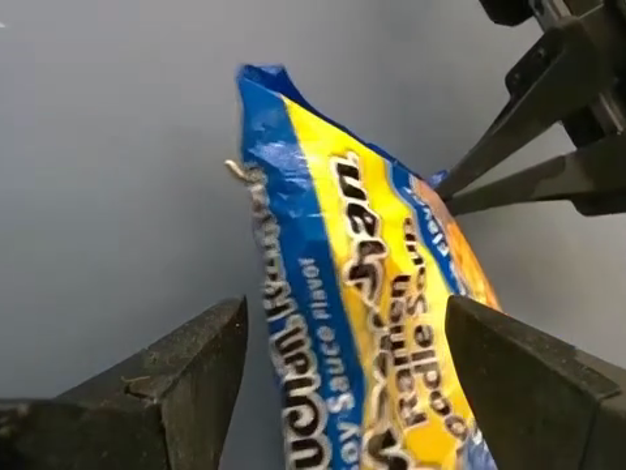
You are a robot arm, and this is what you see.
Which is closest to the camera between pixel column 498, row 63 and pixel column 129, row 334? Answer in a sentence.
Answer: It looks like pixel column 129, row 334 is nearer.
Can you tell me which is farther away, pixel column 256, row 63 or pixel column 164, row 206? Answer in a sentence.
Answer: Pixel column 256, row 63 is further.
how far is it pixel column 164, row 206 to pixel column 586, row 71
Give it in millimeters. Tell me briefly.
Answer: Somewhere around 151 millimeters.
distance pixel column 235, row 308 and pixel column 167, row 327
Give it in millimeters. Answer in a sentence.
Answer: I'd say 37 millimeters.
